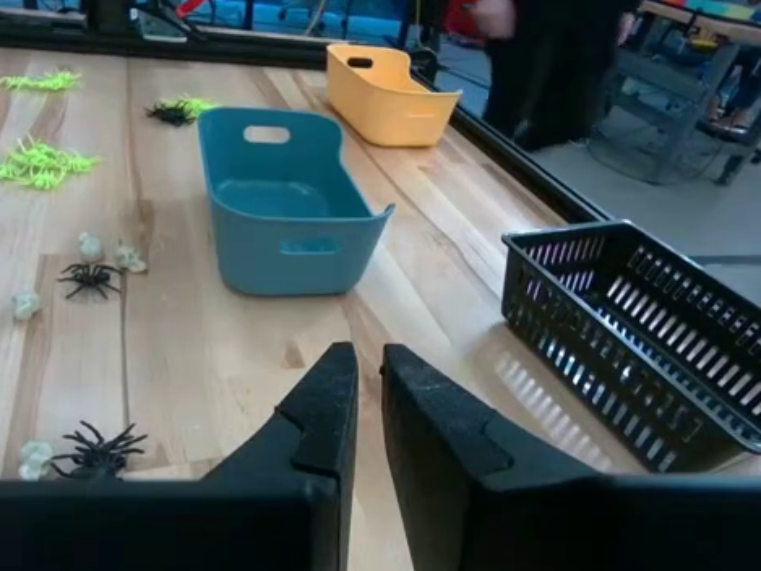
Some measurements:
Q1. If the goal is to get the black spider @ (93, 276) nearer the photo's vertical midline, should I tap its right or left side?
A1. left

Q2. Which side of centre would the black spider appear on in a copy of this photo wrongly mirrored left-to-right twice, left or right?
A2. left

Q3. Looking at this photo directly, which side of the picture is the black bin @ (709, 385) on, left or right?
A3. right

